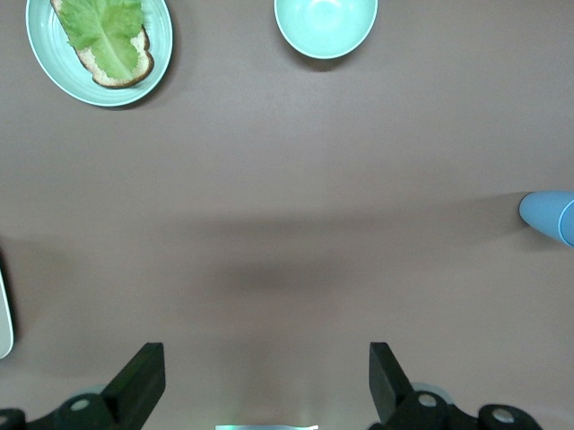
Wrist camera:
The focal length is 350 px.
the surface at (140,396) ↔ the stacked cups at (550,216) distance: 56.7 centimeters
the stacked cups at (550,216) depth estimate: 49.3 centimeters
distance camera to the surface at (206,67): 51.2 centimeters
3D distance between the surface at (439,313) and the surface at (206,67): 55.7 centimeters
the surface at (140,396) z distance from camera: 12.6 centimeters
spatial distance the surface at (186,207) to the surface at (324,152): 23.7 centimeters
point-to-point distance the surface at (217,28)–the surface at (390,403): 53.1 centimeters
